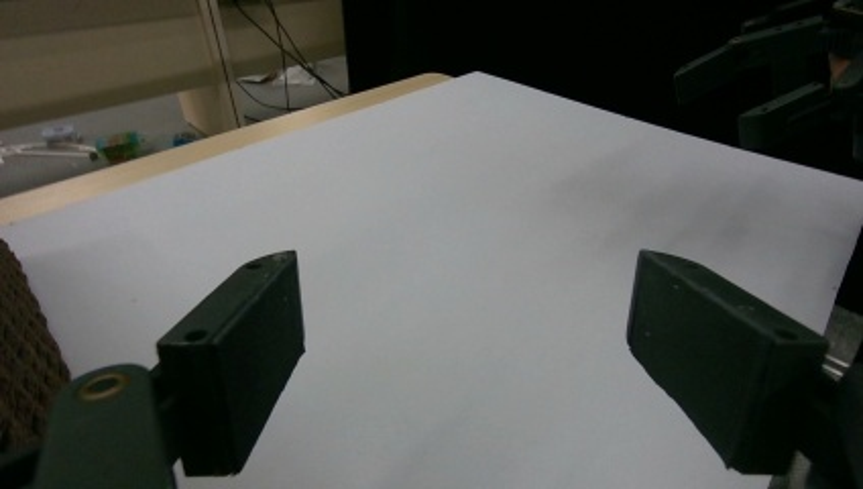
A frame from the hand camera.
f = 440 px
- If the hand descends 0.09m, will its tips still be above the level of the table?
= yes
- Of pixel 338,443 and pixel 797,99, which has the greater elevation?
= pixel 797,99
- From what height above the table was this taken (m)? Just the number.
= 0.216
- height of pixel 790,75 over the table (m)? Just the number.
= 0.129
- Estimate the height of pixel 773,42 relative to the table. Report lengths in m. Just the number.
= 0.149
